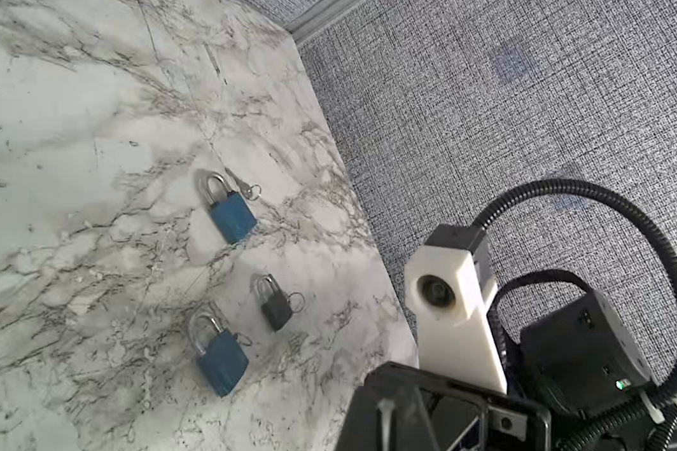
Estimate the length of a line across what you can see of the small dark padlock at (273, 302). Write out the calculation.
Real size ≈ 4.9 cm
Endpoints: (260, 280), (286, 323)
Size in pixels = sqrt((286 - 260)^2 + (323 - 280)^2) = 50 px
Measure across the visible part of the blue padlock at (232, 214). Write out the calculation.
Real size ≈ 7.1 cm
Endpoints: (207, 177), (246, 235)
Size in pixels = sqrt((246 - 207)^2 + (235 - 177)^2) = 70 px
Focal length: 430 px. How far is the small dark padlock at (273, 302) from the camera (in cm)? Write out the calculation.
Depth = focal length * real size / size in pixels = 430 * 4.9 / 50 = 42.1 cm
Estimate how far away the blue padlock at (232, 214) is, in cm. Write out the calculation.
Depth = focal length * real size / size in pixels = 430 * 7.1 / 70 = 43.6 cm
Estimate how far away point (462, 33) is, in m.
0.805
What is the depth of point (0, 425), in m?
0.217
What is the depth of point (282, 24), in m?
0.872
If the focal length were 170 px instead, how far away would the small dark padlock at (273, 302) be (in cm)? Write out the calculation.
Depth = focal length * real size / size in pixels = 170 * 4.9 / 50 = 16.7 cm
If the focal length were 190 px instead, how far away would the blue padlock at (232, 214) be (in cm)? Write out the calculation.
Depth = focal length * real size / size in pixels = 190 * 7.1 / 70 = 19.3 cm
